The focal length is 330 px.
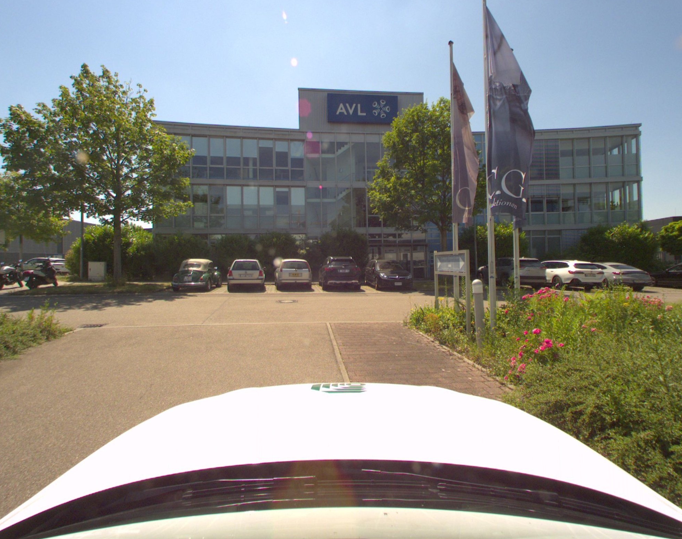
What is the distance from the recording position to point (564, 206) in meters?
31.7

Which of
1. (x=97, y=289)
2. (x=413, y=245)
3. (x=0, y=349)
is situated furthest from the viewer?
(x=413, y=245)

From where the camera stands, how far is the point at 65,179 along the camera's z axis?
48.3 ft

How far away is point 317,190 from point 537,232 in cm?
1844

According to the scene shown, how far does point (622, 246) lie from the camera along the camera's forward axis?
22726mm

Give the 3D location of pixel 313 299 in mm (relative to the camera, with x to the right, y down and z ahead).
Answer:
(-1105, 1134, 13000)

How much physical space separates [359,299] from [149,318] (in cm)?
715

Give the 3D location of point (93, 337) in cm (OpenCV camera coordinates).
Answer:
(-479, 130, 639)

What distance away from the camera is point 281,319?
8.81 meters

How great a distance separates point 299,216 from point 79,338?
2018cm

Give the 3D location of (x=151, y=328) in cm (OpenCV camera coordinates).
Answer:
(-417, 128, 731)

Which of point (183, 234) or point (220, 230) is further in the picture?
point (220, 230)

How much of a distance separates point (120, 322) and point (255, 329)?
3540mm

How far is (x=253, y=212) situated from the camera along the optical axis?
82.1 feet

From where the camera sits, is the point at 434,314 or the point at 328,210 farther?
the point at 328,210

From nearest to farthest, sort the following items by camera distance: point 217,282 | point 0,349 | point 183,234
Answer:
point 0,349
point 217,282
point 183,234

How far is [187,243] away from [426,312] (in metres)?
17.1

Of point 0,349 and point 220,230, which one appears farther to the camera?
point 220,230

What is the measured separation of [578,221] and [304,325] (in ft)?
91.5

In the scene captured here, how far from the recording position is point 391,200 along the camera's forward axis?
20634 mm

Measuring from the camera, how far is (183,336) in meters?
6.65

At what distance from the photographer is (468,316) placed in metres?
6.75

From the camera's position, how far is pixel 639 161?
86.6ft
